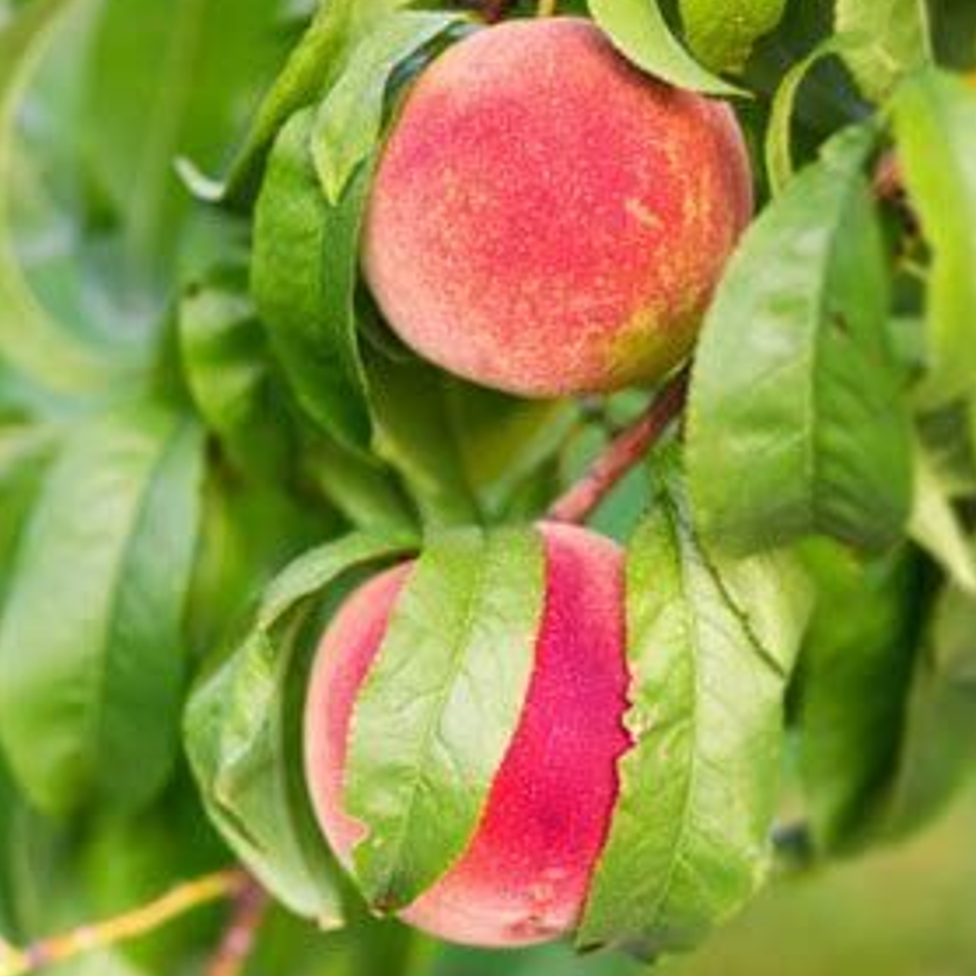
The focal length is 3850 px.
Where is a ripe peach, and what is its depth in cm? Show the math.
Location: (536, 760)
Edges: (474, 942), (540, 526)
Apparent span = √((540 − 474)² + (942 − 526)²) = 421 px
Real span ≈ 7.0 cm
Distance from the camera = focal length × real span / apparent span = 3850 × 7.0 / 421 = 64.0 cm
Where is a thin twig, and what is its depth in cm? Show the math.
Location: (620, 453)
Edges: (561, 519), (687, 372)
Apparent span = √((687 − 561)² + (519 − 372)²) = 194 px
Real span ≈ 3.4 cm
Distance from the camera = focal length × real span / apparent span = 3850 × 3.4 / 194 = 67.5 cm
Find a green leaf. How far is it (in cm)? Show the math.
Location: (694, 739)
Edges: (669, 949), (676, 491)
Apparent span = √((676 − 669)² + (949 − 491)²) = 458 px
Real span ≈ 7.4 cm
Distance from the camera = focal length × real span / apparent span = 3850 × 7.4 / 458 = 62.2 cm
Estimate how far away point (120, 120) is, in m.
0.854
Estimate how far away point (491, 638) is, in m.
0.622
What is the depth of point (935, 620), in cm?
71.3
